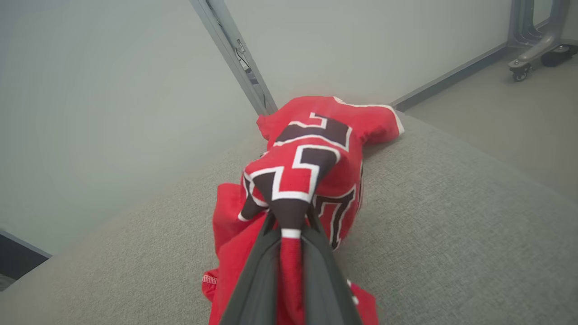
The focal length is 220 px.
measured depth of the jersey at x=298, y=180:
8.5 centimetres
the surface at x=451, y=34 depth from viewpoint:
75.3 centimetres
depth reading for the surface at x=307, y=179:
8.6 centimetres
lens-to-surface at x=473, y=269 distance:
16.5 centimetres
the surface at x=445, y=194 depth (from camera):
21.5 centimetres
